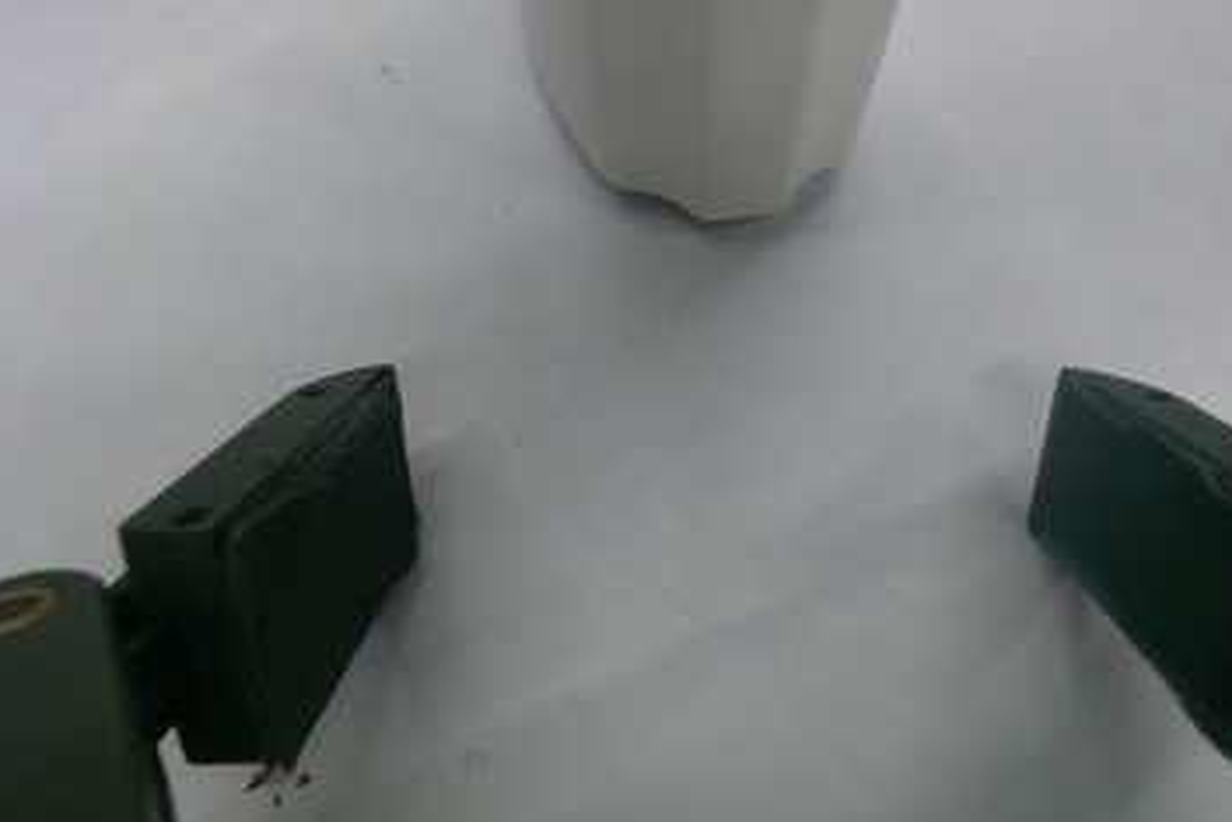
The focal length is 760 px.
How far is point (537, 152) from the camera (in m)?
0.13
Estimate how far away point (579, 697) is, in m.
0.09
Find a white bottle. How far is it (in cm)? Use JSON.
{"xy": [708, 92], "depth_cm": 9.6}
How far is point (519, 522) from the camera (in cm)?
10.1
